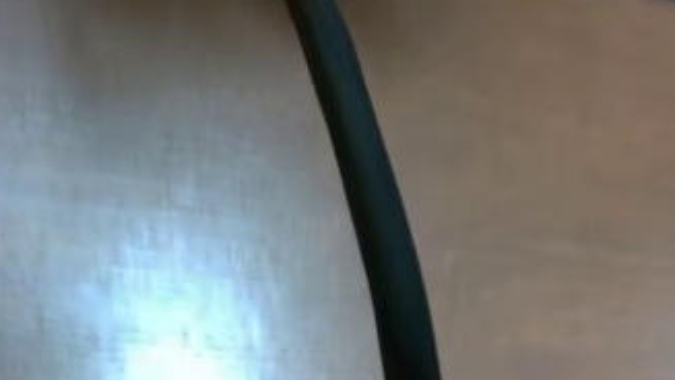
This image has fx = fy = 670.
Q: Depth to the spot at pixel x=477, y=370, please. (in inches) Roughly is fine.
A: 7 inches.
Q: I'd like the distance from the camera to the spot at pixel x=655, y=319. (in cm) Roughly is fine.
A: 20 centimeters.
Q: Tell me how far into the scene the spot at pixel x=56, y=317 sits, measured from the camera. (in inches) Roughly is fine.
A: 6 inches.
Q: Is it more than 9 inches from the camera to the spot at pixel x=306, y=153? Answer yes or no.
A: No.
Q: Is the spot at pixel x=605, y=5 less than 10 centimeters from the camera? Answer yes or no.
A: No.
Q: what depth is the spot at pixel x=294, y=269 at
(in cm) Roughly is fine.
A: 16 centimeters.
